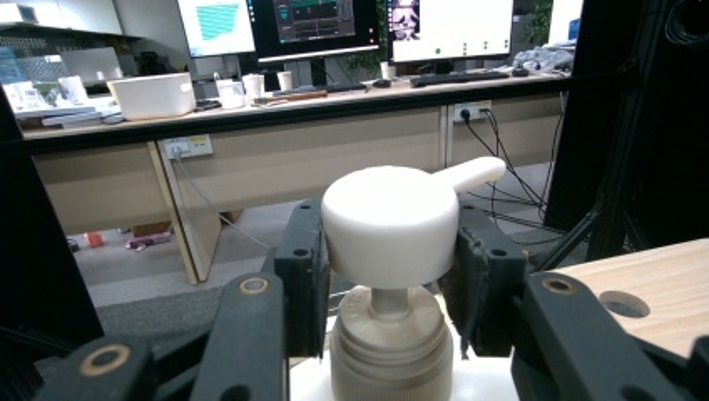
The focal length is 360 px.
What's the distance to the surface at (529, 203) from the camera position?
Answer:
Roughly 6.4 feet.
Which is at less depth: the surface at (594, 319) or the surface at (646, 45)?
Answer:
The surface at (594, 319).
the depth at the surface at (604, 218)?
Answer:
Roughly 4.4 feet.
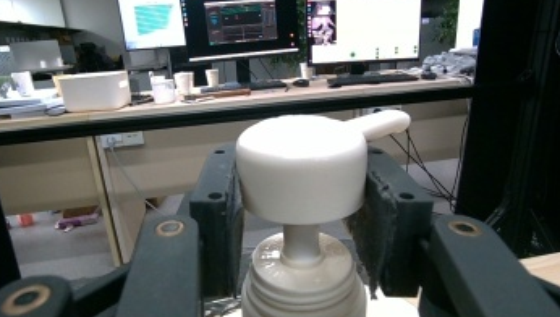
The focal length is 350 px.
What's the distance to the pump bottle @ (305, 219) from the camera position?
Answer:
Roughly 0.3 feet.
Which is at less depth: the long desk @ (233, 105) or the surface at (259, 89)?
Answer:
The long desk @ (233, 105).
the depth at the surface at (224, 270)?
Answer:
Roughly 0.3 feet.
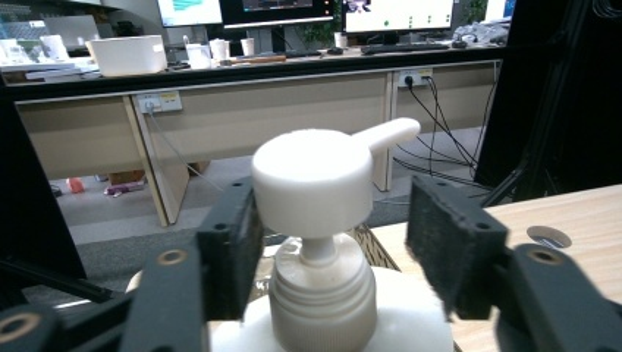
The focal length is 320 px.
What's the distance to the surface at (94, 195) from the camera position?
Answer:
Roughly 6.9 feet.
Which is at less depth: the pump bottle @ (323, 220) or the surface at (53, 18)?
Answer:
The pump bottle @ (323, 220).
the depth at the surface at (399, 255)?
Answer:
Roughly 1.4 feet.
